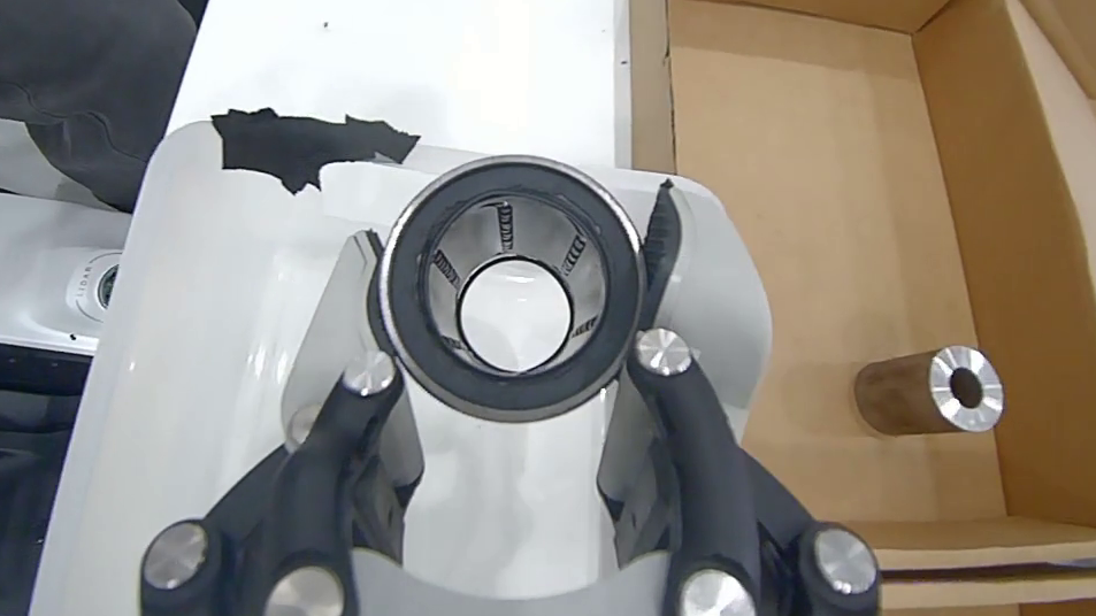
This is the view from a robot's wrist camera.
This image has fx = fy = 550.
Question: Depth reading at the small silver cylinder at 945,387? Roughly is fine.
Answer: 23 centimetres

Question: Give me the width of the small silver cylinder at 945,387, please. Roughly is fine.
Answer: 4 centimetres

